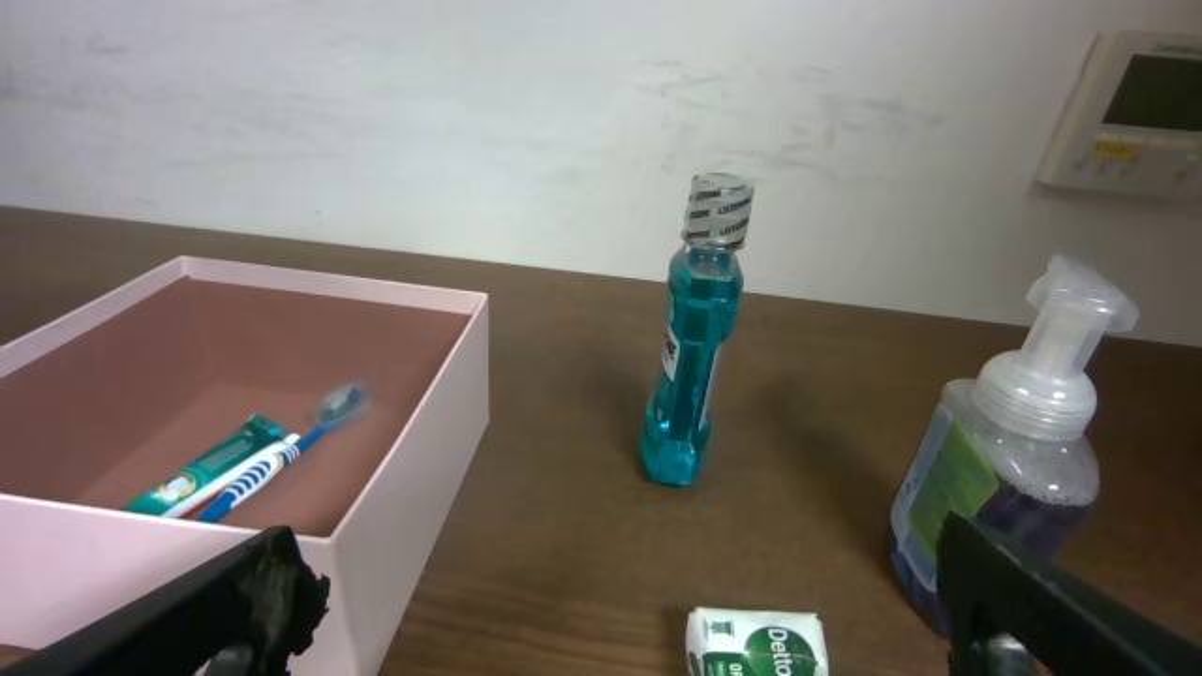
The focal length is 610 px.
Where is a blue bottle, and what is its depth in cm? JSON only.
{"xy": [703, 271], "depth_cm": 30.0}
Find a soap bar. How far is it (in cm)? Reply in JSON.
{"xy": [740, 641], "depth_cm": 24.1}
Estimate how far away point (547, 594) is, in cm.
28.9
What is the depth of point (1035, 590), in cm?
6.9
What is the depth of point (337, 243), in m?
0.65
